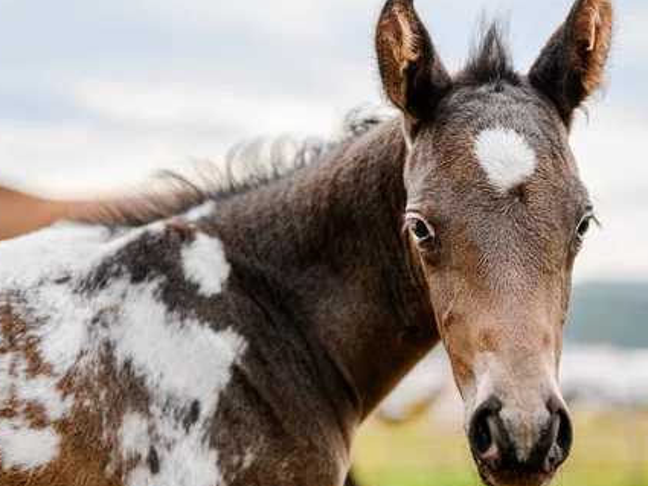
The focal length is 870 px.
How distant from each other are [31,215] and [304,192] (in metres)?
5.65

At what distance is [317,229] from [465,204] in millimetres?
855

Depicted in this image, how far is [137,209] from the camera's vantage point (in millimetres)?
3753

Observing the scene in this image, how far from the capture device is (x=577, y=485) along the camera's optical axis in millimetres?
12862

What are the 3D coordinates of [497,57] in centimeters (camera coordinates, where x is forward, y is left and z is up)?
(330, -67, 71)

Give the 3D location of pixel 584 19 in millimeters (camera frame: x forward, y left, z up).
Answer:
(3183, -966, 831)

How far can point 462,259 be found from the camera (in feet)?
9.01

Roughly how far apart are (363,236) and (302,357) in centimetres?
53

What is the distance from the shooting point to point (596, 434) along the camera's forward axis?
15.9m

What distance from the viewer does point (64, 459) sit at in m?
2.87

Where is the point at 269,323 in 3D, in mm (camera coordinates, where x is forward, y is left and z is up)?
(3322, 210, -309)

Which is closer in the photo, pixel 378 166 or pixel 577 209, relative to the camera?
pixel 577 209

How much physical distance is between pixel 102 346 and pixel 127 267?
0.34m

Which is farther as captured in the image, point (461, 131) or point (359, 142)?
point (359, 142)

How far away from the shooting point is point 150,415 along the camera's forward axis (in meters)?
2.98

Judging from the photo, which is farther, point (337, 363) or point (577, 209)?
point (337, 363)

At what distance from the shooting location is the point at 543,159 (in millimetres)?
2829

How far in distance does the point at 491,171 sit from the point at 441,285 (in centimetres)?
41

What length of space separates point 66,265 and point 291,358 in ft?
3.02

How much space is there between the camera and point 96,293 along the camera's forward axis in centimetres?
319

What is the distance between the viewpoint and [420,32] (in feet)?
10.3
